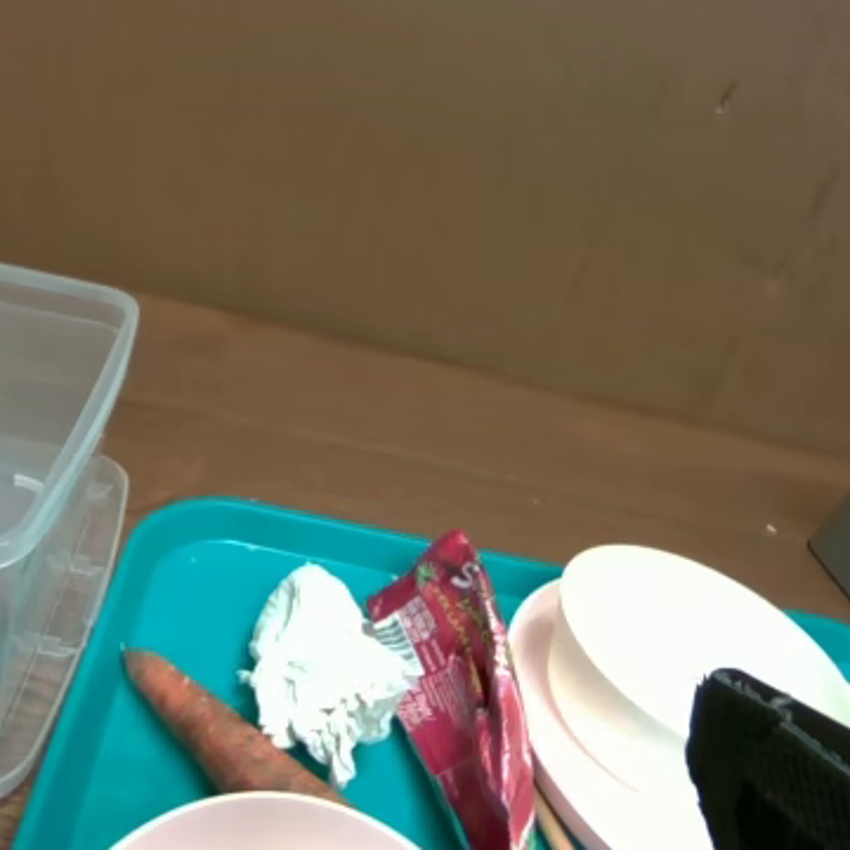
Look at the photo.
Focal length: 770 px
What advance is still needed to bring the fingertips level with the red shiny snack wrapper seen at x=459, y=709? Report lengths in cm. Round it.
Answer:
15cm along the approach axis.
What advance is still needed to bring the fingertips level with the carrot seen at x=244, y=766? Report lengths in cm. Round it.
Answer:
10cm along the approach axis.
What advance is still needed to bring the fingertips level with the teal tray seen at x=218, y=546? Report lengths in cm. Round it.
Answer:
23cm along the approach axis.
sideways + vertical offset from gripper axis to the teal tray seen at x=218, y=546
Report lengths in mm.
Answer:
Move the gripper 52mm left and 141mm down.
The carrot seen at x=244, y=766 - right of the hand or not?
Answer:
nope
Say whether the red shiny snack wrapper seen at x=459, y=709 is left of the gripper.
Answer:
nope
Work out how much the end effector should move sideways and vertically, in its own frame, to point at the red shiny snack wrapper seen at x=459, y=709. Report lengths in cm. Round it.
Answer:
The gripper should go 5cm right and 15cm down.
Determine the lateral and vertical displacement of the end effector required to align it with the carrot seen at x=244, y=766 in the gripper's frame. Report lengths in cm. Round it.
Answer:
Move the gripper 3cm left and 13cm down.
